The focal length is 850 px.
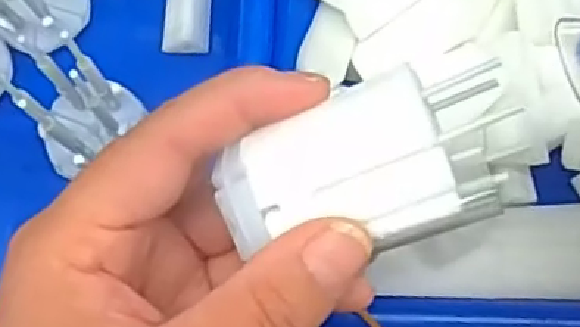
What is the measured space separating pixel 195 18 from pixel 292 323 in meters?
0.167

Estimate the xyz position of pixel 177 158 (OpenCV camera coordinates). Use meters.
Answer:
(-0.027, -0.001, 0.206)

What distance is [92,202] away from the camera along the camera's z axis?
200 mm

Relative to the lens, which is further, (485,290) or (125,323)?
(485,290)

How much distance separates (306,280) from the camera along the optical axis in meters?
0.191

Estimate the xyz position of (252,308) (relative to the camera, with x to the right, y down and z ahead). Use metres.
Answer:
(-0.008, 0.032, 0.189)

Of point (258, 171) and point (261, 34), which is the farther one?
point (261, 34)

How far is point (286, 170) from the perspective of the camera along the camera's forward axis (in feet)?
0.662

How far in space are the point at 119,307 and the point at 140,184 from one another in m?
0.029

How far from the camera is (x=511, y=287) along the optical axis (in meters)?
0.287

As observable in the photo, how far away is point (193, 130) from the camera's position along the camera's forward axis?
0.674 feet

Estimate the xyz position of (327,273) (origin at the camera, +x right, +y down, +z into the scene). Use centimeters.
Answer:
(0.8, 2.4, 19.2)

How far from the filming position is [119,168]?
20.2 centimetres

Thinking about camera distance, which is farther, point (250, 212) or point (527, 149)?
point (527, 149)

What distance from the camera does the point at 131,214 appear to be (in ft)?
0.664

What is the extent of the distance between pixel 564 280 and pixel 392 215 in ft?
0.378

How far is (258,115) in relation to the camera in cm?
20.8

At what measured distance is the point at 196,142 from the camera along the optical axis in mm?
206

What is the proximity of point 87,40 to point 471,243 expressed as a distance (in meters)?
0.165

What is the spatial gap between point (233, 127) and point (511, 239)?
0.415 feet

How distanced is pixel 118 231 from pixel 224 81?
44 millimetres
